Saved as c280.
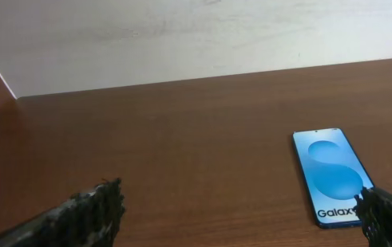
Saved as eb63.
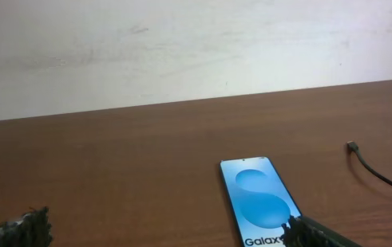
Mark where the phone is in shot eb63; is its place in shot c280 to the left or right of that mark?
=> right
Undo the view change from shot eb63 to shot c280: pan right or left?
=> right
